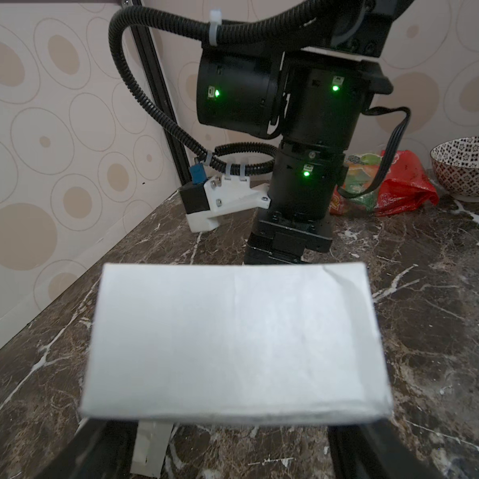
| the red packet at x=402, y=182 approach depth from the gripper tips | 12.5 in. |
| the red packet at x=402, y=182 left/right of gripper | Right. |
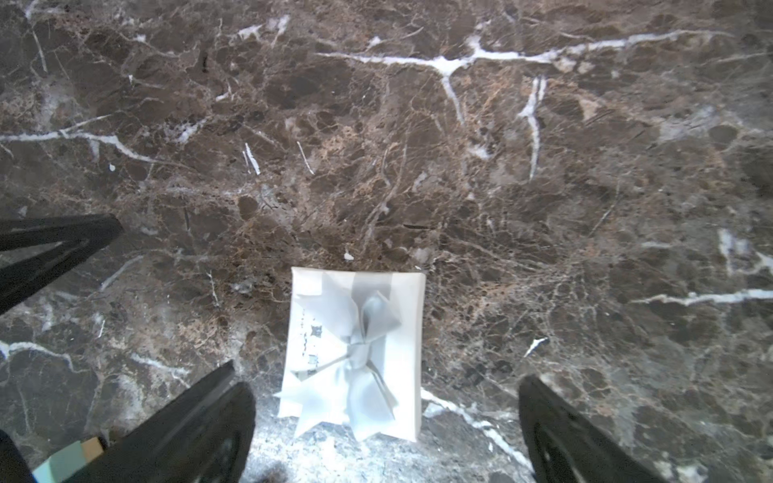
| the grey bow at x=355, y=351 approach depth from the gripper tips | 1.7 in. |
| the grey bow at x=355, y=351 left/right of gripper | Left. |
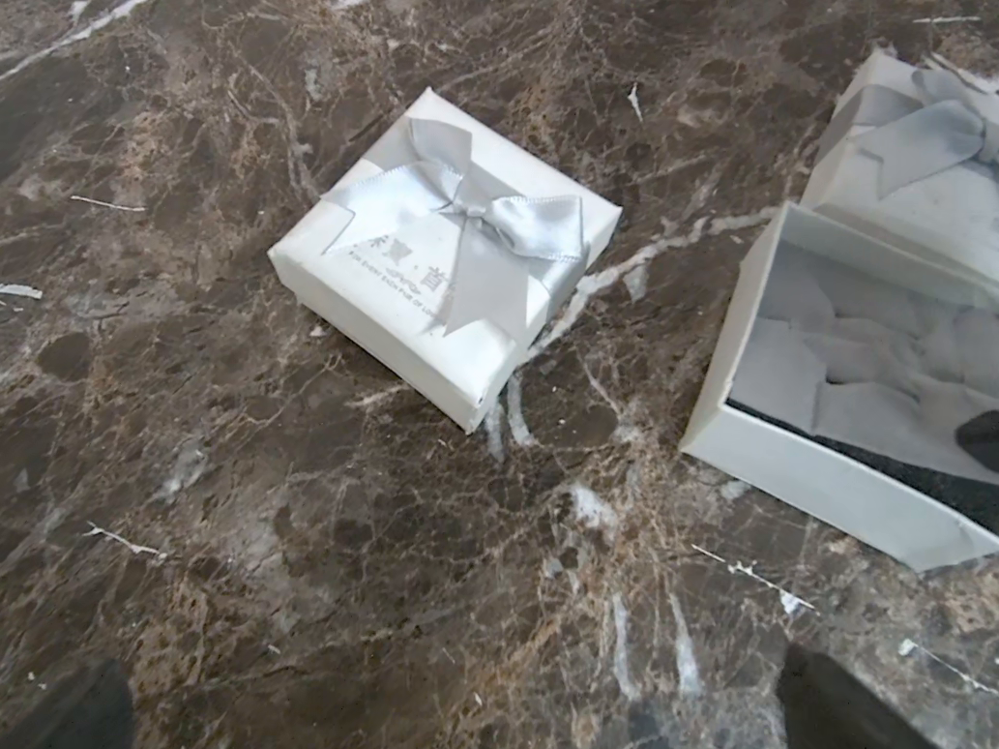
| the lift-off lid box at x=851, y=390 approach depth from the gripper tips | 3.0 in. |
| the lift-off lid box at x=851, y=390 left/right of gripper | Right. |
